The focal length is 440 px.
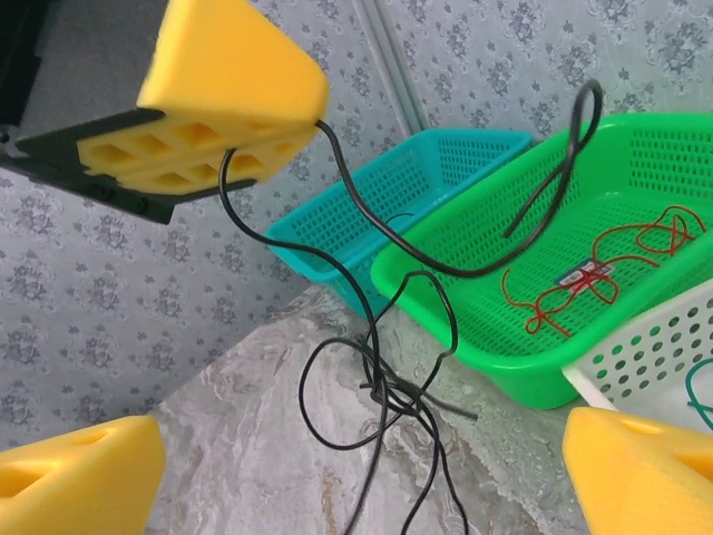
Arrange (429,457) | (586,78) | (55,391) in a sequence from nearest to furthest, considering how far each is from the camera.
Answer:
(429,457)
(586,78)
(55,391)

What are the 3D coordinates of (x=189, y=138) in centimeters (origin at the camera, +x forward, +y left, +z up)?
(10.4, 4.0, 3.1)

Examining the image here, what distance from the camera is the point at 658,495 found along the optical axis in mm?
66

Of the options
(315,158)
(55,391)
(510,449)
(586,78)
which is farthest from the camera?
(315,158)

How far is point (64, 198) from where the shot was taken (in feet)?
1.803

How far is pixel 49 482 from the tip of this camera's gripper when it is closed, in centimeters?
5.5

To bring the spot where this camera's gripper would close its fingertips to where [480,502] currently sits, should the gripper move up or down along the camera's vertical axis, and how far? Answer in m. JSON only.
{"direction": "down", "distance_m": 0.142}

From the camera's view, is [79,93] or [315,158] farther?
[315,158]

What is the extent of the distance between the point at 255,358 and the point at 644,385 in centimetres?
46.0

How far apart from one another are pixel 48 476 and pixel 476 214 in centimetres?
49.8

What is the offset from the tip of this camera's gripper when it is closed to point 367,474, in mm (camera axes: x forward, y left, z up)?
(293, -7, -148)

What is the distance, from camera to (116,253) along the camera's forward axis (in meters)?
0.596

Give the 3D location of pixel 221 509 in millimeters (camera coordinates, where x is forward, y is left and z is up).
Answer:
(421, 133, -236)

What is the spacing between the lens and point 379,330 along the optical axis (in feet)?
1.781

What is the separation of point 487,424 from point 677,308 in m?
0.172

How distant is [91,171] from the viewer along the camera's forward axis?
114 mm

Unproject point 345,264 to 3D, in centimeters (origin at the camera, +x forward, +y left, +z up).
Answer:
(48.9, 1.4, 0.4)

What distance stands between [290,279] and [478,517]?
0.507 m

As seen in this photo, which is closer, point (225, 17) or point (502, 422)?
point (225, 17)

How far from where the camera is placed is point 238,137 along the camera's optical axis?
0.105 metres

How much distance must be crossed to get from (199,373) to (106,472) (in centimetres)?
60.2

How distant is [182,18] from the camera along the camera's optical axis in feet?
0.296

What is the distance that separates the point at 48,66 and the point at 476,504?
0.358 m

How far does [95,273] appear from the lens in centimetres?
58.7

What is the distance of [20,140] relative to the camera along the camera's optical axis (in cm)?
9.8

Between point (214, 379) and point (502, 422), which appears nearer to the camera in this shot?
point (502, 422)

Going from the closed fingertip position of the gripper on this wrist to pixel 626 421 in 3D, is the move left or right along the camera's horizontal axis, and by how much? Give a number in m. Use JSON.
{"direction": "right", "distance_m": 0.050}
